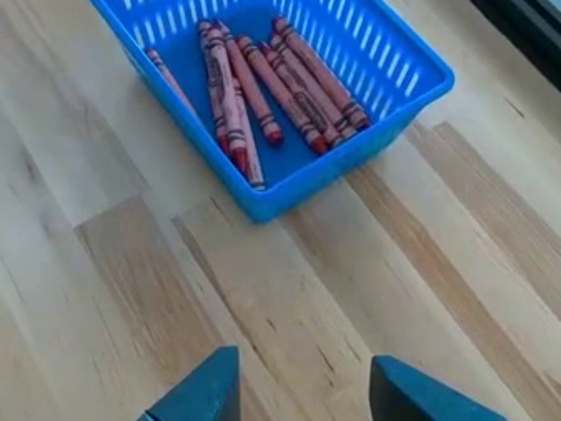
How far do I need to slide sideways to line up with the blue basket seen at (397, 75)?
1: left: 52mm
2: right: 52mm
2
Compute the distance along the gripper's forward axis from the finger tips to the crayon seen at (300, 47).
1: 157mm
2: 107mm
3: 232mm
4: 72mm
3
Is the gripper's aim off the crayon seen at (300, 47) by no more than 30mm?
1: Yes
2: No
2
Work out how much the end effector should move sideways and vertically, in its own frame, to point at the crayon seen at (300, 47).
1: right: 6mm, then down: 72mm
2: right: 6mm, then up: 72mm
2
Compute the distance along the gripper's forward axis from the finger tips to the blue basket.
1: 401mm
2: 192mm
2
